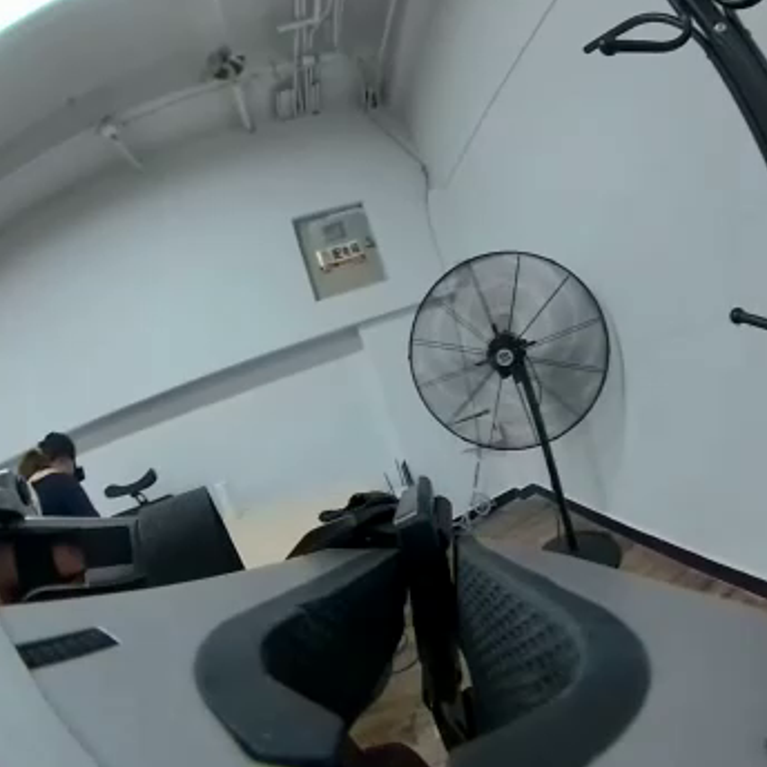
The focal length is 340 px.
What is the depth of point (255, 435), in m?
2.130
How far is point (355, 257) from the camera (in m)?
2.310
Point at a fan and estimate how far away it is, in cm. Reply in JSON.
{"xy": [511, 333], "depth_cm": 142.7}
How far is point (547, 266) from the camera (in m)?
1.308
